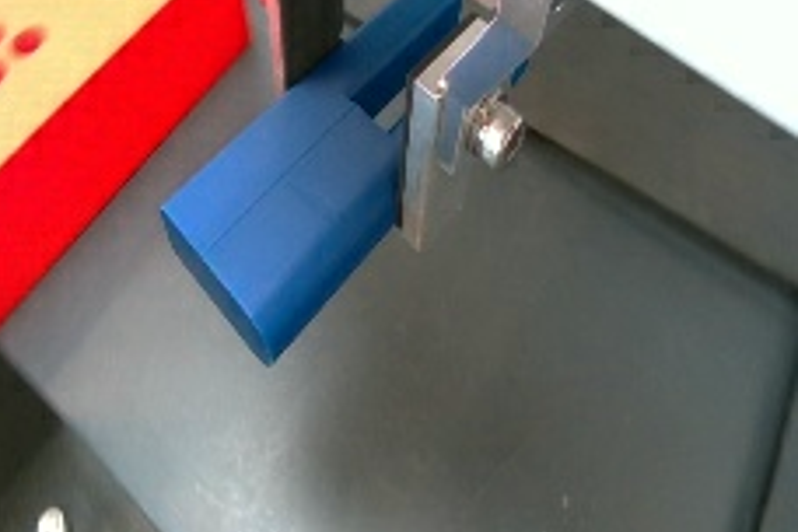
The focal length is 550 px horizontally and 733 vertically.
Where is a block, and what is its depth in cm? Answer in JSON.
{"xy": [299, 201], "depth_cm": 12.7}
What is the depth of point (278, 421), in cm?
21.3
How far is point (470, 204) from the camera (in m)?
0.253
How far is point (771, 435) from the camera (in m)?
0.201
